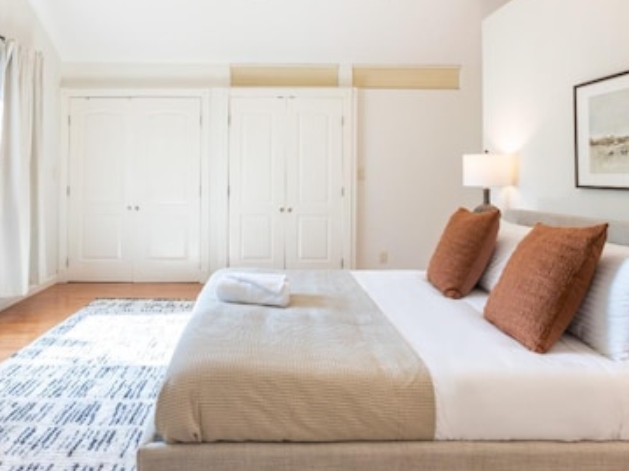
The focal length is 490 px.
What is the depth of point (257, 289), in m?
2.307
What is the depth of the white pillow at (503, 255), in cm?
260.4
